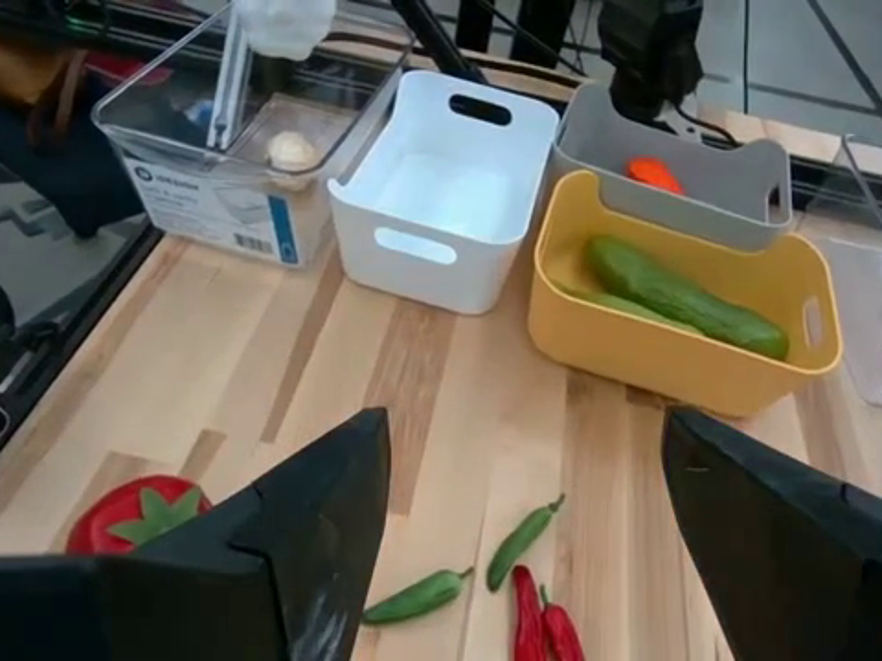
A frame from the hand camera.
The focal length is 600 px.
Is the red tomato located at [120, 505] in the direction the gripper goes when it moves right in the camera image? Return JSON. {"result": "no"}
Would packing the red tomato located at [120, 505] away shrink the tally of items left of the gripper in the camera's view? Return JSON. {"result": "yes"}
